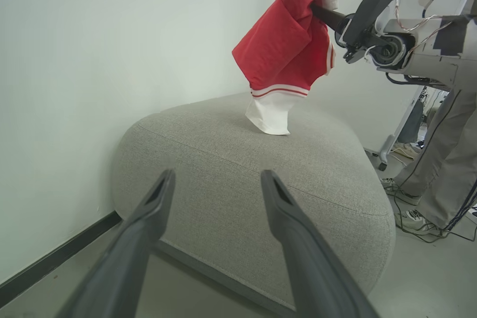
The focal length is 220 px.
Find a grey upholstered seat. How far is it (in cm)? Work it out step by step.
Position in the image: (243, 186)
Endpoints: (134, 123), (388, 260)
Size in pixels = √((388 − 134)² + (260 − 123)²) = 289 px
Physical size ≈ 51.6 cm
Depth = focal length × physical size / size in pixels = 220 × 51.6 / 289 = 39.3 cm
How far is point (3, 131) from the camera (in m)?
0.290
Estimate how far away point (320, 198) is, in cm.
34.0
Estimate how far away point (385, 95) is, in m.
1.450
